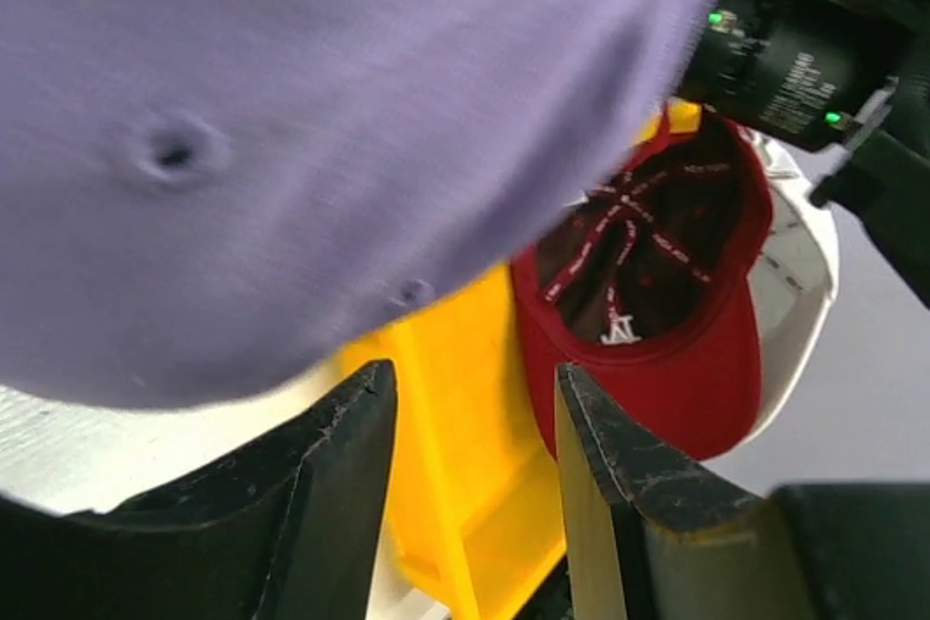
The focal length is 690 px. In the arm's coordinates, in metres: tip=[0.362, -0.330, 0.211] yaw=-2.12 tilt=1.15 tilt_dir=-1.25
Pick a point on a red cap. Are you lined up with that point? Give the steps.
Red cap: at (630, 294)
Where the gripper would land if lowered vertically: (79, 312)
Offset right in the image: about 0.395 m
Offset up in the image: about -0.024 m (as if seen from straight overhead; perspective puts the point's pixel above the landing spot)
Image right, in the arm's axes = (cos(yaw), sin(yaw)) = (cos(-2.12), sin(-2.12)) = (-0.522, -0.853)
Image up, in the arm's axes = (-sin(yaw), cos(yaw)) = (0.853, -0.522)
Move = offset right * image right + offset up * image up = 0.395 * (-0.522, -0.853) + (-0.024) * (0.853, -0.522) = (-0.227, -0.324) m
Target = tip + move = (0.362, -0.330) + (-0.227, -0.324) = (0.135, -0.654) m
Length of the move = sqrt((-0.227)^2 + (-0.324)^2) = 0.396 m
Lined up (within 0.02 m)? 0.396 >= 0.02, so no
